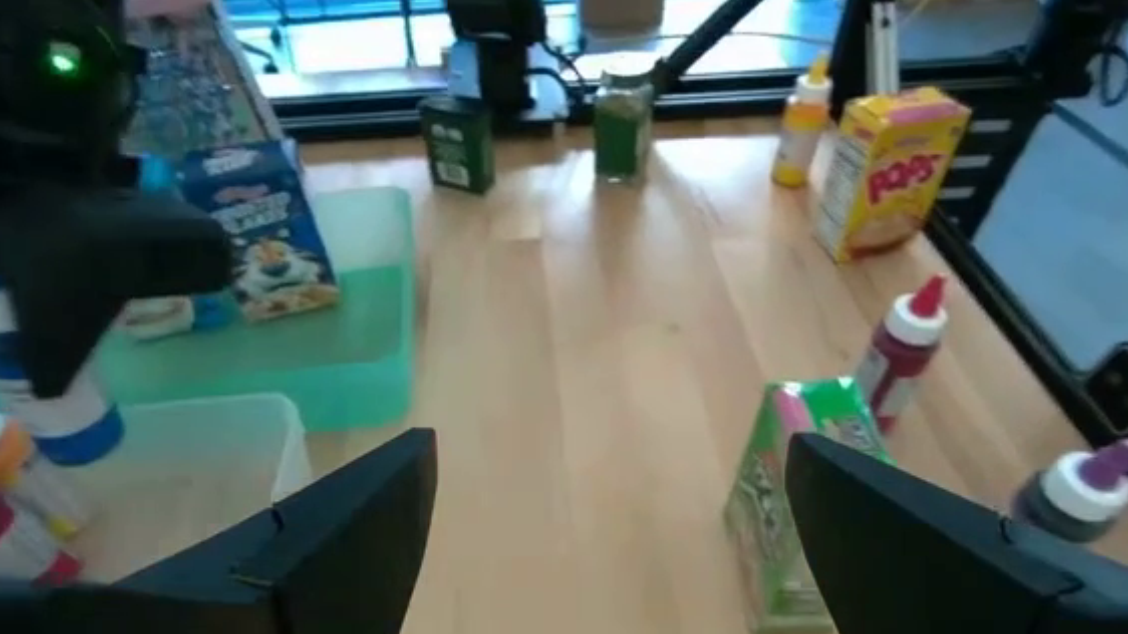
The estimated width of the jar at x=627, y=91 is 48 millimetres.
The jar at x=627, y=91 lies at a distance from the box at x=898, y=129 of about 219 millimetres.
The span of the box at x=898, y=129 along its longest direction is 132 millimetres.
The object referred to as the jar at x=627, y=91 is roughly 110 millimetres long.
